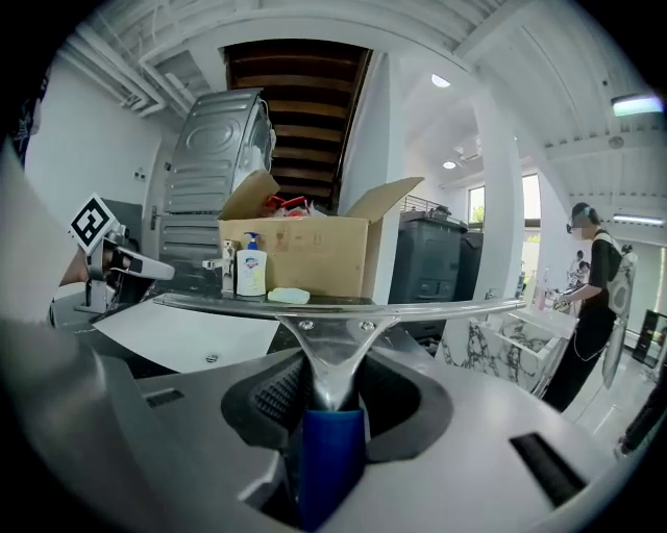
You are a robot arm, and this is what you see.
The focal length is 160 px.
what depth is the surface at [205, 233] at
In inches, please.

It's roughly 27.8 inches from the lens.

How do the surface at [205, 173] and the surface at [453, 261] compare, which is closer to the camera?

The surface at [205, 173] is closer.

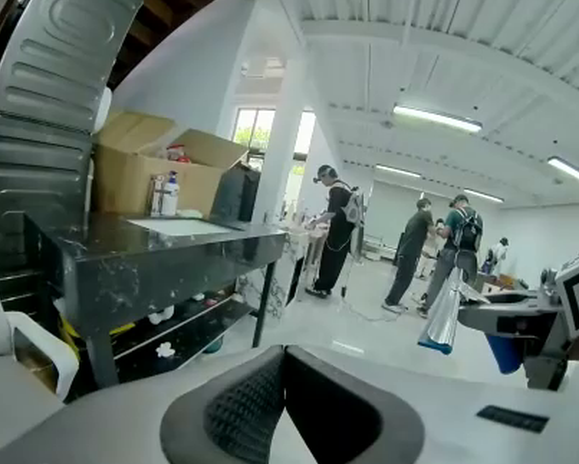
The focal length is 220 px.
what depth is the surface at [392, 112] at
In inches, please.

It's roughly 133.3 inches from the lens.

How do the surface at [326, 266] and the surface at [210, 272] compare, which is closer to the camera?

The surface at [210, 272] is closer.

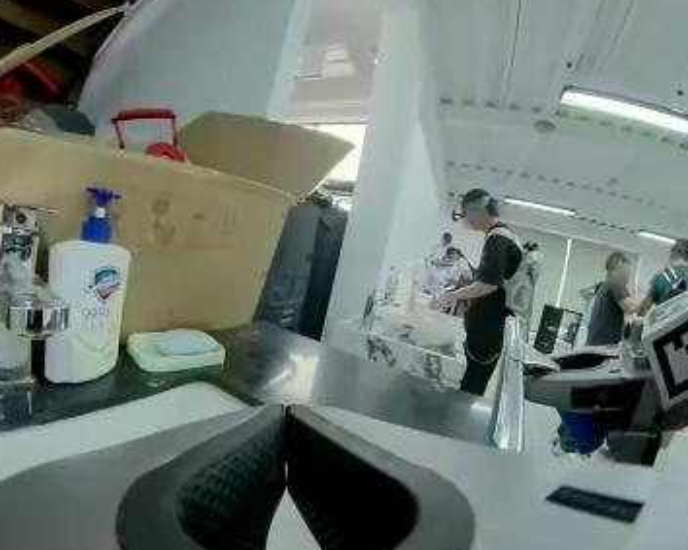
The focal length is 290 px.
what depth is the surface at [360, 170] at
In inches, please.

It's roughly 65.8 inches from the lens.

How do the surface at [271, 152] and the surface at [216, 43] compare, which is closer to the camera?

The surface at [271, 152] is closer.

